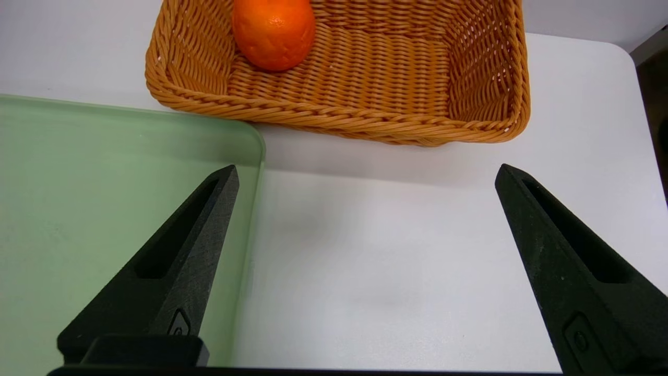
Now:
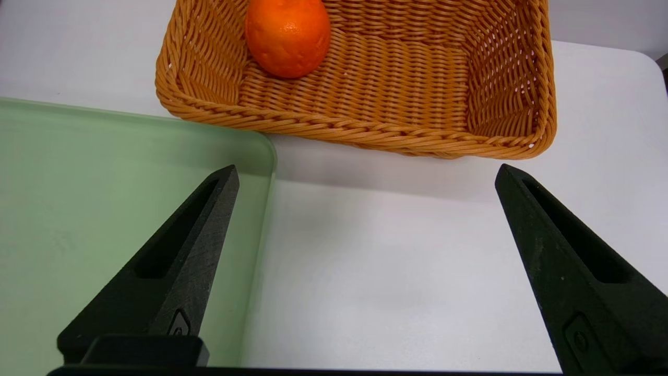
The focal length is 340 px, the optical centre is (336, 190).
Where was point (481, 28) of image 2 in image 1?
[461, 21]
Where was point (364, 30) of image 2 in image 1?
[348, 24]
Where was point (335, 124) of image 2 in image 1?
[319, 111]
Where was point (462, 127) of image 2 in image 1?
[444, 116]
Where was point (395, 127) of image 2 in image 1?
[377, 113]
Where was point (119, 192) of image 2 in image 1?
[111, 184]
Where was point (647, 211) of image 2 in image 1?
[621, 194]
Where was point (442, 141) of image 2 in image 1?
[422, 126]
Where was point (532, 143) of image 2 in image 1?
[507, 127]
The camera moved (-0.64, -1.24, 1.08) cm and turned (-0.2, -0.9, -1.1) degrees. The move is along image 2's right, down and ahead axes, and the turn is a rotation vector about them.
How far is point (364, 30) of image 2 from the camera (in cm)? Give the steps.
In image 1: (348, 24)
Lens distortion: small
With the camera's turn undone = (348, 24) rotated by (0.2, 0.9, 1.1) degrees = (357, 23)
Disparity in x = 357 − 364 = -7 px, too small to triangulate
Estimated depth ≈ 35.0 cm
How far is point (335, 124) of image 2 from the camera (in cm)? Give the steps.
In image 1: (319, 111)
Lens distortion: small
With the camera's turn undone = (319, 111) rotated by (0.2, 0.9, 1.1) degrees = (326, 110)
Disparity in y = 110 − 124 = -14 px
Pixels from centre = 110 − 190 = -80 px
Depth = (focal length × move down − pixels from centre × move ahead) ÷ disparity = (340 × (-1.24) − (-80) × 1.08) ÷ (-14) = (-421.6 − (-86.4)) ÷ (-14) = -335.2 ÷ (-14) = 23.9 cm
